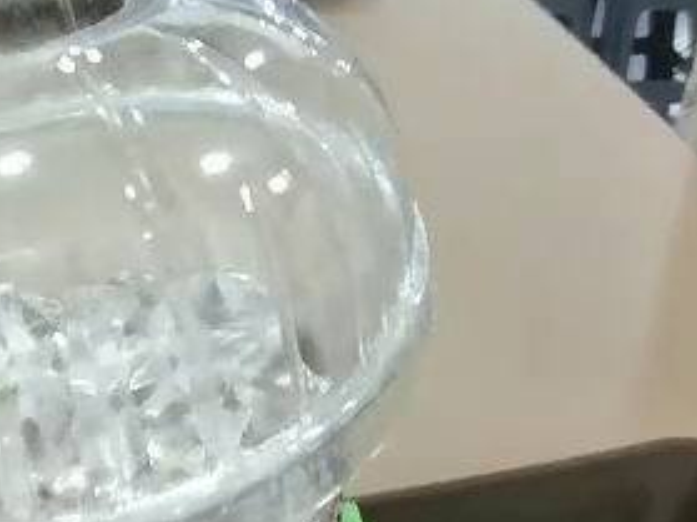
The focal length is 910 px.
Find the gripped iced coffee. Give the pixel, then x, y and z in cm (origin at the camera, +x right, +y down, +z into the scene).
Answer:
[93, 383], at (-2.5, 1.2, 8.5)

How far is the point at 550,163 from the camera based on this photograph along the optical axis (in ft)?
1.40

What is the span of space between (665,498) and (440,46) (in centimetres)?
36.3

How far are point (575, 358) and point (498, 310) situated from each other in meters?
0.04

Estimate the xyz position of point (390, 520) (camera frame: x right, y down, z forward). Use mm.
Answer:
(12, 67, 228)

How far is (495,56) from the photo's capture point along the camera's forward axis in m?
0.53

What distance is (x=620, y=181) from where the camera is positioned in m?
0.41

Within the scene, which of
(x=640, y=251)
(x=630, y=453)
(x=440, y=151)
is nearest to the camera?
(x=630, y=453)

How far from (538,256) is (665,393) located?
87 millimetres

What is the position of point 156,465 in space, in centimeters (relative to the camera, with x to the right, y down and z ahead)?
(-1.8, 1.9, 8.3)

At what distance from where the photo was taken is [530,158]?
1.407 feet

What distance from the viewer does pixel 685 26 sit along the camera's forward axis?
237.5cm

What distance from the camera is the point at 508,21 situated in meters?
0.58

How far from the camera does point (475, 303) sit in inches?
13.41

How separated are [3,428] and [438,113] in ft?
1.34

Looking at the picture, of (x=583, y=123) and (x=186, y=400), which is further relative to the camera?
(x=583, y=123)

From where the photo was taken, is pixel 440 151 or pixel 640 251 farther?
pixel 440 151

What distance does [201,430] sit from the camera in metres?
0.09
